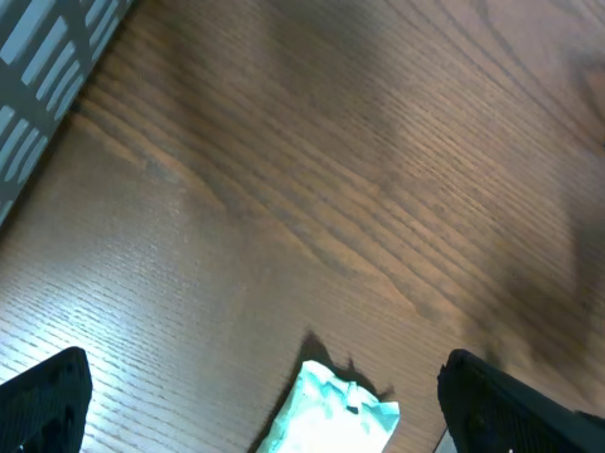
What is the full left/right, up/down, forward/back move of the jaws toward the pale green packet?
(1) right by 4.7cm, down by 15.7cm, forward by 11.3cm
(2) left by 4.7cm, up by 15.7cm, forward by 11.3cm
(3) right by 4.7cm, up by 15.7cm, forward by 11.3cm
(4) left by 4.7cm, down by 15.7cm, forward by 11.3cm
(1)
